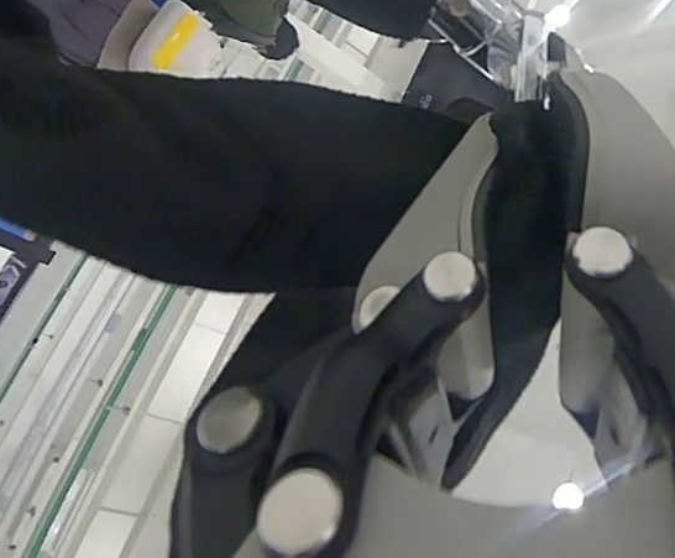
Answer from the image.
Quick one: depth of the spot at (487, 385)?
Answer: 0.094 metres
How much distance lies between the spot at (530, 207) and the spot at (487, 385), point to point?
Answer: 0.032 metres
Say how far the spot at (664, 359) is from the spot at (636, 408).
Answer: 0.010 metres
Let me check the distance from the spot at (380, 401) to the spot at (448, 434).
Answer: 0.021 metres
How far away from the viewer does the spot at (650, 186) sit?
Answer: 0.083 metres
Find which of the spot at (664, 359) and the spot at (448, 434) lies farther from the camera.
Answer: the spot at (448, 434)
